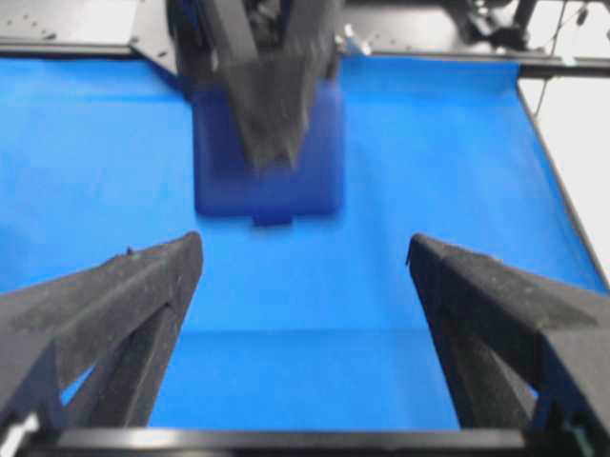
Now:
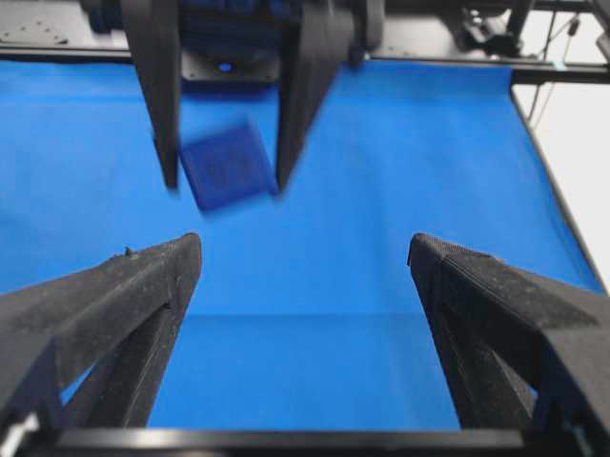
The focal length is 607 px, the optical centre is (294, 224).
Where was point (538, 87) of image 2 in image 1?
[545, 81]
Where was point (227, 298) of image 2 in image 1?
[221, 312]
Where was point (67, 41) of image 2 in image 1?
[55, 36]
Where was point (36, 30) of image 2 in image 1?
[23, 24]
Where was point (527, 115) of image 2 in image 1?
[533, 112]
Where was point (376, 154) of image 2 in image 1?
[377, 156]
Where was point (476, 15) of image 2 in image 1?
[481, 6]
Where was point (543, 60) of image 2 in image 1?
[551, 54]
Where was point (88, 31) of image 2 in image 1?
[77, 25]
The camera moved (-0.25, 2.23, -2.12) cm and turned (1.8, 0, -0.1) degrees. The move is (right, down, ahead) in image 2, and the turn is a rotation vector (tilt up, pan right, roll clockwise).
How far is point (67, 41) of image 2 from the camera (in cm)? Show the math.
In image 1: (55, 36)
Lens distortion: small
With the camera's turn undone = (55, 36) rotated by (-1.8, 0, 0.1) degrees = (57, 56)
Shift in y = 56 - 41 = 15 px
Pixels from centre = 56 - 224 = -168 px
Depth = (focal length * move down - pixels from centre * move ahead) / shift = (607 * 2.23 - (-168) * (-2.12)) / 15 = (1353.61 - 356.16) / 15 = 997.45 / 15 = 66.5 cm
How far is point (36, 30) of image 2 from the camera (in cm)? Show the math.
In image 1: (23, 24)
Lens distortion: small
With the camera's turn undone = (23, 24) rotated by (-1.8, 0, 0.1) degrees = (26, 44)
Shift in y = 44 - 30 = 14 px
Pixels from centre = 44 - 224 = -180 px
Depth = (focal length * move down - pixels from centre * move ahead) / shift = (607 * 2.23 - (-180) * (-2.12)) / 14 = (1353.61 - 381.6) / 14 = 972.01 / 14 = 69.4 cm
